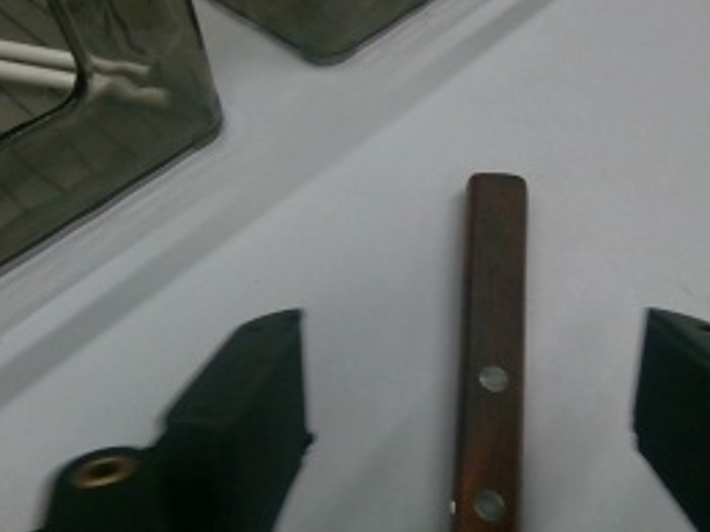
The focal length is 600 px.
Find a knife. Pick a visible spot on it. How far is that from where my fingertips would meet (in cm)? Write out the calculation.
Where the fingertips would meet: at (470, 352), depth ≈ 11.4 cm
Knife: at (492, 396), depth ≈ 12.7 cm
Ahead = object depth - fingertip depth = 12.7 - 11.4 = 1.3 cm
Right of the fingertips ≈ 0.6 cm
Down from the fingertips ≈ 1.0 cm
Straight-line distance = √(ahead² + right² + down²) = √(1.3² + 0.6² + 1.0²) = 1.7 cm
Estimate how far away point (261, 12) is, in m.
0.19
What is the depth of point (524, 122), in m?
0.18
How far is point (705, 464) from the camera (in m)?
0.08
